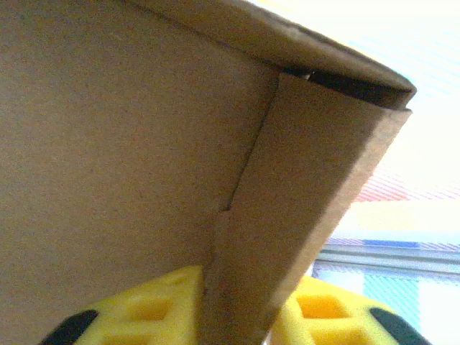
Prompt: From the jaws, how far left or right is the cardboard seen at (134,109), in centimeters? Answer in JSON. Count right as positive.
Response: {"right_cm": -3.1}

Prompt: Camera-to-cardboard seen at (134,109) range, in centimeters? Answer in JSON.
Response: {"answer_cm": 8.9}

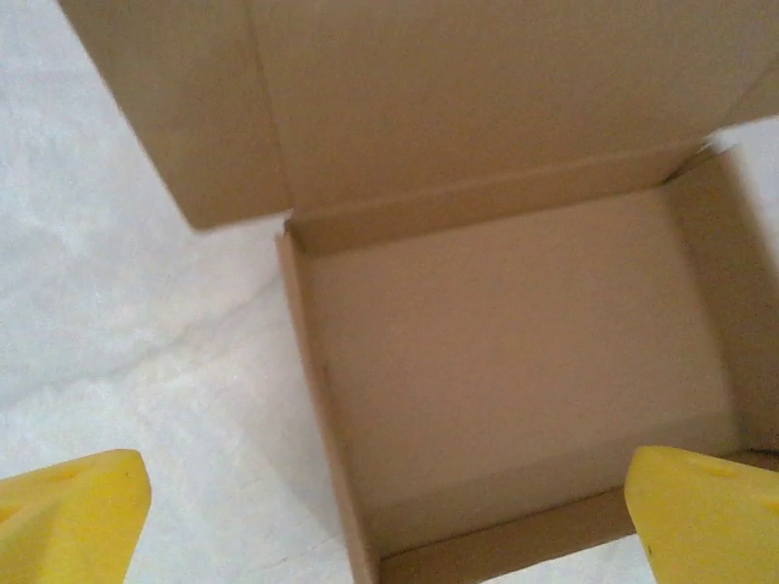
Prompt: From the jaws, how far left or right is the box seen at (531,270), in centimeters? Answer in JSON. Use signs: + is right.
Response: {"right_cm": 7.3}

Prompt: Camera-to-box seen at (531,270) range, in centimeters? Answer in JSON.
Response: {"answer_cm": 23.5}

